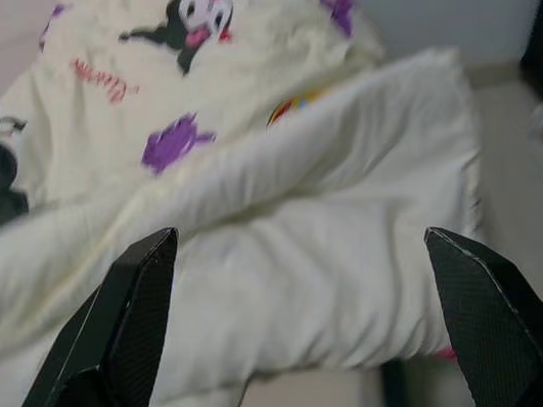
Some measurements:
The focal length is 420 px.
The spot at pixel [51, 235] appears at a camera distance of 15.0 inches.
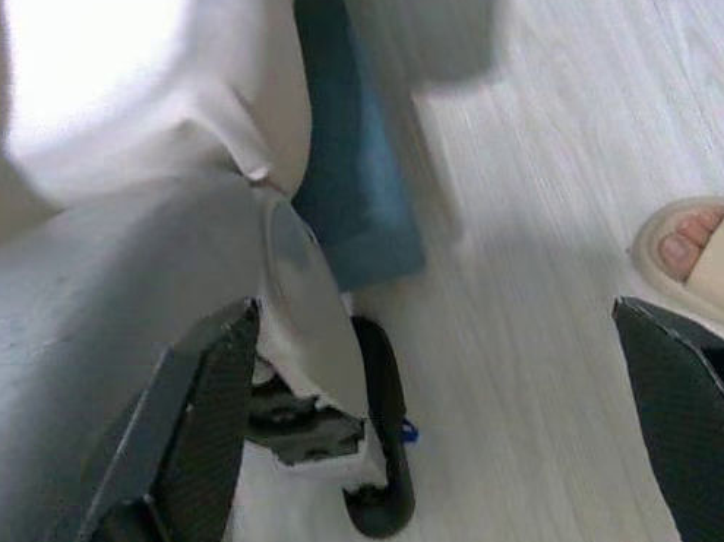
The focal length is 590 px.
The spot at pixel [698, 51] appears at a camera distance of 24.0 inches.
